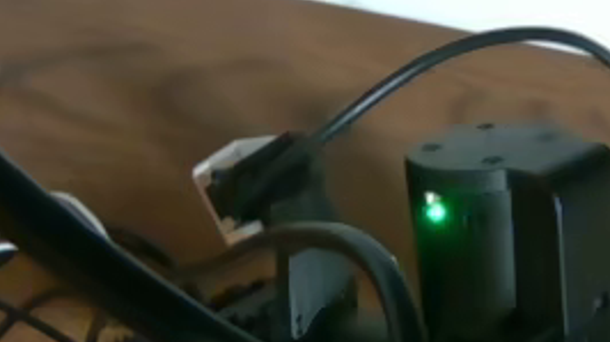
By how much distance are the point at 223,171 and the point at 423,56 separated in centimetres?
35.8

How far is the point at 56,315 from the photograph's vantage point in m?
0.44

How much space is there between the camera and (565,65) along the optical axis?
714 millimetres

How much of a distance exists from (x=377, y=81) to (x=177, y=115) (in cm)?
16.8

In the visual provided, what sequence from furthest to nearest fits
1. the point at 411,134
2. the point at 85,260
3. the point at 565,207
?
the point at 411,134
the point at 565,207
the point at 85,260

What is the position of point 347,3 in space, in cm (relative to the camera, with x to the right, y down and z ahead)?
(3.8, -13.8, 62.5)

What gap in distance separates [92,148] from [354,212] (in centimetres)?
17.8

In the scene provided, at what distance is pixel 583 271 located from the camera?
21.1 cm

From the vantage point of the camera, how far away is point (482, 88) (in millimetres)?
652

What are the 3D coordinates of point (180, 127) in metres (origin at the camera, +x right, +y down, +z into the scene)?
(-0.080, -0.028, 0.522)

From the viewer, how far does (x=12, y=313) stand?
43.2 cm

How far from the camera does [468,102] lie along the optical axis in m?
0.64

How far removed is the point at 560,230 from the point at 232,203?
0.13 metres

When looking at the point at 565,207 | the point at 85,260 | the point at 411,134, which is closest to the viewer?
the point at 85,260

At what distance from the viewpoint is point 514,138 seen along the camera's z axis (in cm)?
23.6

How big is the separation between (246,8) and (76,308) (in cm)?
26.1

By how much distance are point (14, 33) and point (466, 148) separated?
36.3 cm

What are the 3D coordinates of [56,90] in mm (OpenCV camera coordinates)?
(-151, -49, 501)

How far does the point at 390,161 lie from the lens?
0.58m

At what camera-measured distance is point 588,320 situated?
0.21 meters

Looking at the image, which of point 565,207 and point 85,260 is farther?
point 565,207
